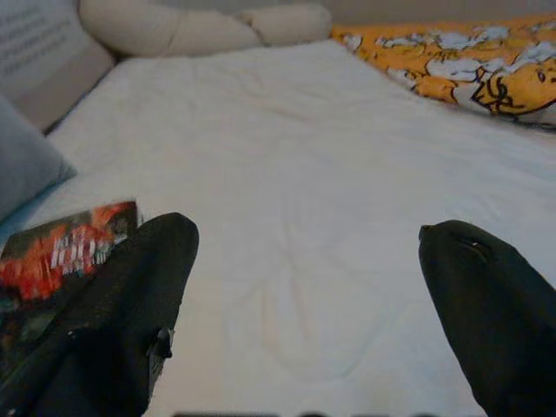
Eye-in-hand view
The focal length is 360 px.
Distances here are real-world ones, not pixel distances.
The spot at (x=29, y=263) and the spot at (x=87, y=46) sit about twenty-nine inches from each other.
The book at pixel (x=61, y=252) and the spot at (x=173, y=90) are twenty-two inches apart.
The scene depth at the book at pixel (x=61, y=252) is fifteen inches.
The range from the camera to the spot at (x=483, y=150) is twenty-one inches.
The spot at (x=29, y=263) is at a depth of fourteen inches.
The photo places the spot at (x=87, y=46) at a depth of thirty-five inches.
